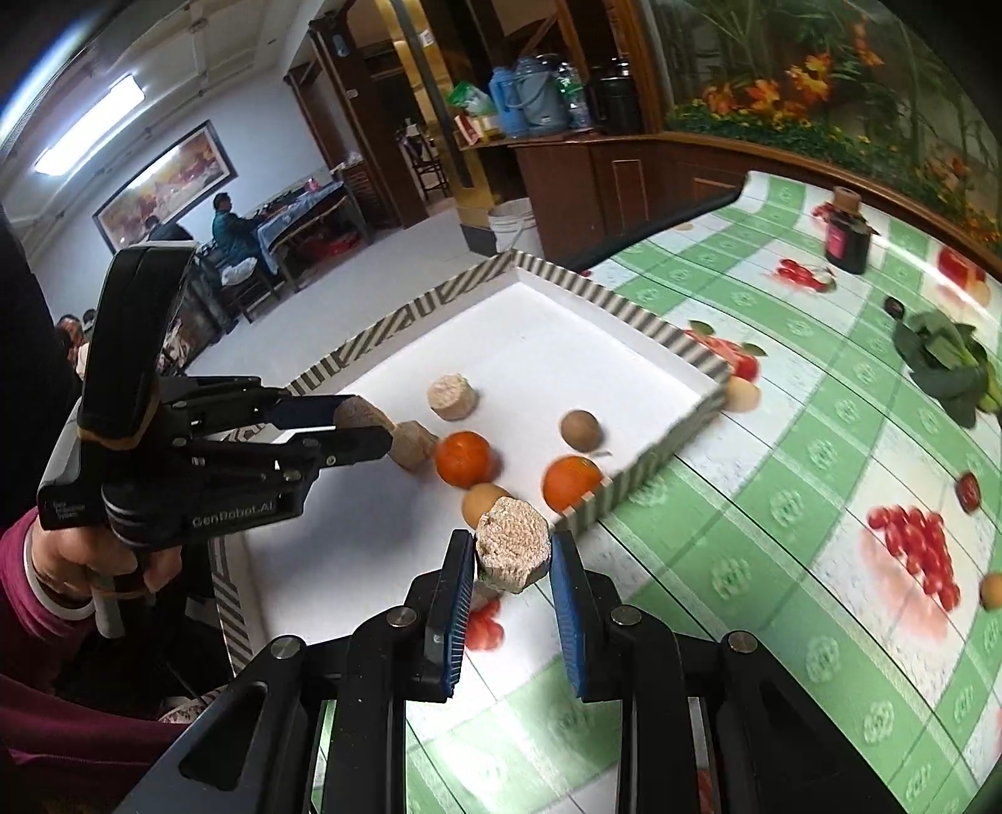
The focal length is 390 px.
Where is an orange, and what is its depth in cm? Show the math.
Location: (572, 476)
Edge pixels: (543, 498), (592, 462)
Size in the image = sqrt((592 - 543)^2 + (498 - 462)^2) = 61 px
Real size ≈ 3.0 cm
Distance from the camera = focal length * real size / size in the image = 390 * 3.0 / 61 = 19.2 cm
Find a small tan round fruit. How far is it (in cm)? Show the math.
Location: (579, 427)
Edge pixels: (565, 414), (597, 446)
Size in the image = sqrt((597 - 565)^2 + (446 - 414)^2) = 45 px
Real size ≈ 2.5 cm
Distance from the camera = focal length * real size / size in the image = 390 * 2.5 / 45 = 21.7 cm
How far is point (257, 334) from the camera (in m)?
2.733
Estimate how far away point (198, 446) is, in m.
0.122
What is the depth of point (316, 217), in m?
2.757
